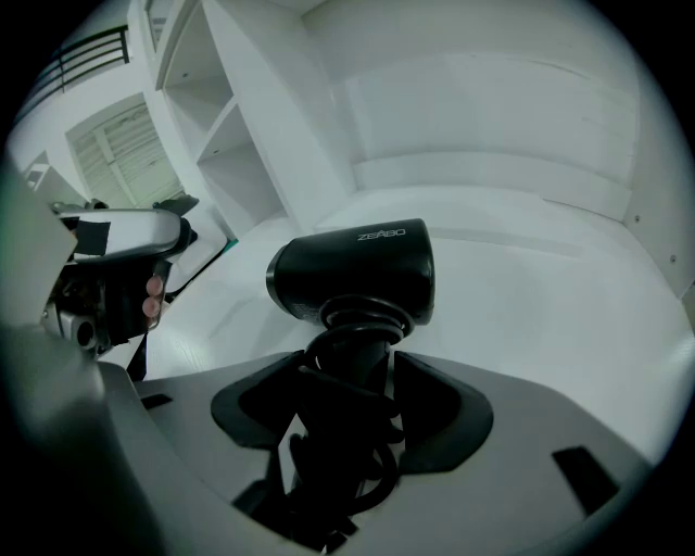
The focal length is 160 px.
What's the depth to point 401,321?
97 millimeters

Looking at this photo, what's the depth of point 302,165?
243 millimeters

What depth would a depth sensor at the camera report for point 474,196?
230 millimeters

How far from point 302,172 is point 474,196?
302 millimeters

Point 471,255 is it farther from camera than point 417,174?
Nope

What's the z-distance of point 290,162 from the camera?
222 millimeters

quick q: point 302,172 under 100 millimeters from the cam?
Nope

